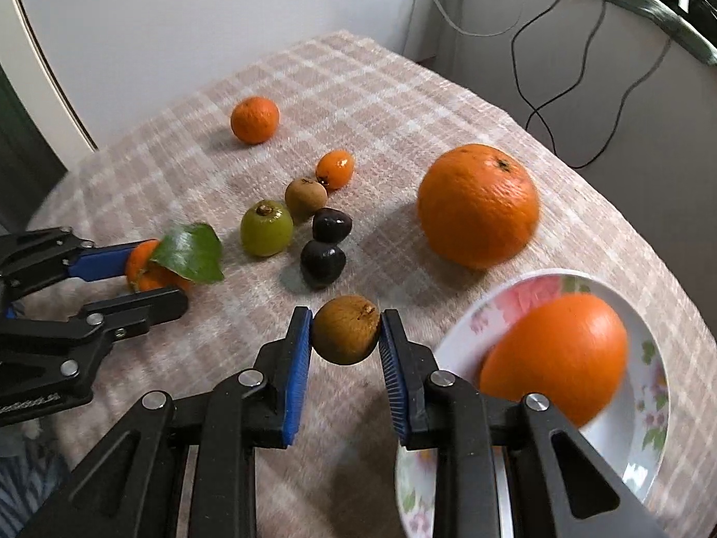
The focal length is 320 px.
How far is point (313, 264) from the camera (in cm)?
17.3
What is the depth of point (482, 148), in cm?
16.4
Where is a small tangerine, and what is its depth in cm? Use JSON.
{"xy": [254, 118], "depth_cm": 22.7}
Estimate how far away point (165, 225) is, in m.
0.20
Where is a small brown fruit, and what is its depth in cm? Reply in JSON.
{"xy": [346, 330], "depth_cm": 10.7}
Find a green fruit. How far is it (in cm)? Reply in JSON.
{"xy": [267, 227], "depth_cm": 17.7}
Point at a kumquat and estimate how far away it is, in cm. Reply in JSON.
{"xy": [334, 167], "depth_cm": 20.9}
